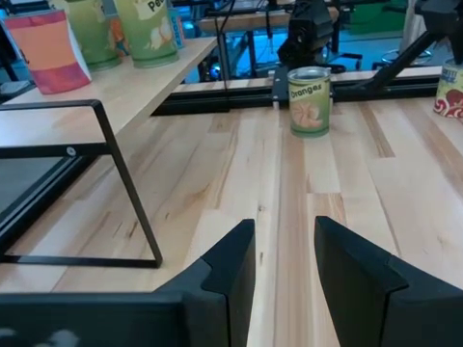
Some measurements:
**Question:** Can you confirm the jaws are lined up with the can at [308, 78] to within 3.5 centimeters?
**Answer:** no

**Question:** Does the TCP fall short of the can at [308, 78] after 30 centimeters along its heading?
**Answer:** yes

